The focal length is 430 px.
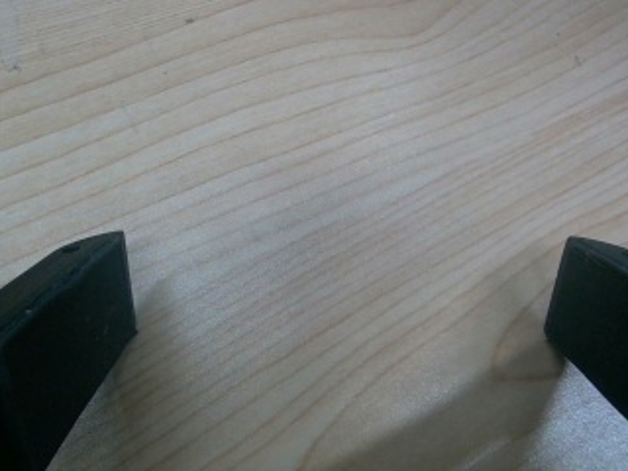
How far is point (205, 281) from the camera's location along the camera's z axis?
102 mm

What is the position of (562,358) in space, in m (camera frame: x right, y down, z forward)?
(0.056, 0.028, 0.098)

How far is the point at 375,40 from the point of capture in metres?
0.14

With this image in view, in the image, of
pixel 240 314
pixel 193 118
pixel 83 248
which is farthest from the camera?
pixel 193 118

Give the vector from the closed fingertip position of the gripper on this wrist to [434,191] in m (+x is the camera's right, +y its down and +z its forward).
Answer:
(0.026, -0.019, 0.001)

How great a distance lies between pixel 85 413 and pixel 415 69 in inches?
5.01

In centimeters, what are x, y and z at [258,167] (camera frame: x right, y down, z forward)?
(-1.5, -1.8, 11.6)

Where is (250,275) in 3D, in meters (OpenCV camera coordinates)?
(-0.016, 0.010, 0.103)

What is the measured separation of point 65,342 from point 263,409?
0.141 ft

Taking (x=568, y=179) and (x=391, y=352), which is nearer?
(x=391, y=352)

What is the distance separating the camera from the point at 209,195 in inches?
4.39

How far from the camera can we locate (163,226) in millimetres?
107

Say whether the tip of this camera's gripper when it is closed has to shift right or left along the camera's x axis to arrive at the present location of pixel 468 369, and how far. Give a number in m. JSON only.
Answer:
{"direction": "right", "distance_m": 0.028}

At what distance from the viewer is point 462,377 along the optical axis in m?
0.10

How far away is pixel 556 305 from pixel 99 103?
129 mm

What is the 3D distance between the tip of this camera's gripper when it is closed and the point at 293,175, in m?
0.03

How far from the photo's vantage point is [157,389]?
0.09 meters

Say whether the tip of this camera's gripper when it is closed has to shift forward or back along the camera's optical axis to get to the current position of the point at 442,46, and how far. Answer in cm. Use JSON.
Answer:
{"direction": "forward", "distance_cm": 2.3}

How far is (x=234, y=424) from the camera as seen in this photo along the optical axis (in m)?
0.09

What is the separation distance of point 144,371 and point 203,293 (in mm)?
21

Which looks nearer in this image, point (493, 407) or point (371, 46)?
point (493, 407)

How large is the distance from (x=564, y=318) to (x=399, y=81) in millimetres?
81

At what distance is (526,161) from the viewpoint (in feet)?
0.39

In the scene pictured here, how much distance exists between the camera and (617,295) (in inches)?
2.81

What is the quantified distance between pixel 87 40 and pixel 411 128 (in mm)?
106

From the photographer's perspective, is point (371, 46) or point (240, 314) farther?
point (371, 46)

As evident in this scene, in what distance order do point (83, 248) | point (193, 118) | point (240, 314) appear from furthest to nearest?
1. point (193, 118)
2. point (240, 314)
3. point (83, 248)
